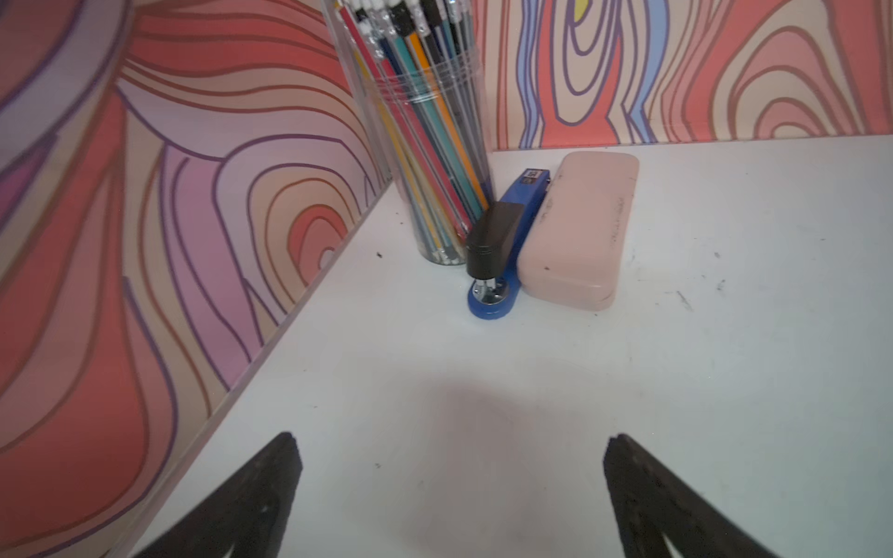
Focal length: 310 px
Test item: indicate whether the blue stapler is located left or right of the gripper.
Right
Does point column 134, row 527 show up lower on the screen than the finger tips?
Yes
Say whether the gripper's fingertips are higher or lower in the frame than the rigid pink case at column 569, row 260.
Lower
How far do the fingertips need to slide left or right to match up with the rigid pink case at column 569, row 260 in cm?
8.5 cm to the right
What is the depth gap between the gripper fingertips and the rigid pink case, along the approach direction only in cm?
About 13.9 cm
